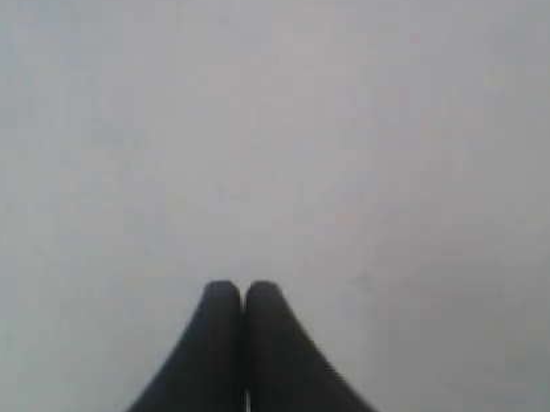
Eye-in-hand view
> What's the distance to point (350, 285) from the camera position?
Approximately 16.4 cm.
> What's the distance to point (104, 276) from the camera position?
Approximately 17.7 cm.
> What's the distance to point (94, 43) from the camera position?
Approximately 18.5 cm.
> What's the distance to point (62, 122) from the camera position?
Approximately 18.4 cm.
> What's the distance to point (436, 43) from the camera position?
Approximately 16.6 cm.
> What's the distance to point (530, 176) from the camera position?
Approximately 16.0 cm.
